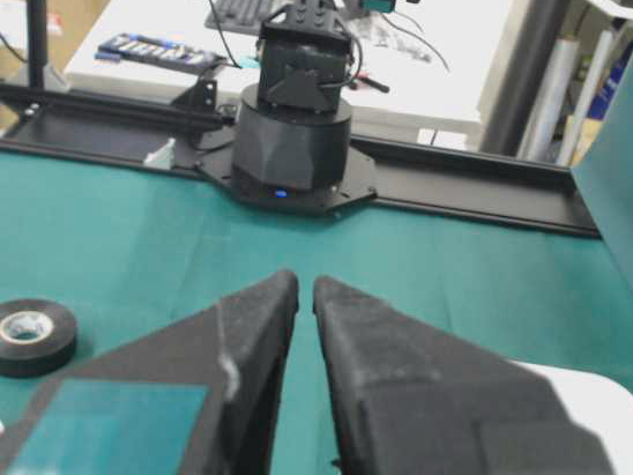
Q1. what depth is the spot at pixel 113,224 at
A1. About 72.3 centimeters

Q2. what depth is the spot at pixel 619,215 at
A2. About 82.4 centimeters

Q3. what depth is the spot at pixel 350,332 at
A3. About 10.9 centimeters

Q4. what depth is the spot at pixel 422,381 at
A4. About 8.9 centimeters

Q5. what depth is the spot at pixel 607,302 at
A5. About 75.7 centimeters

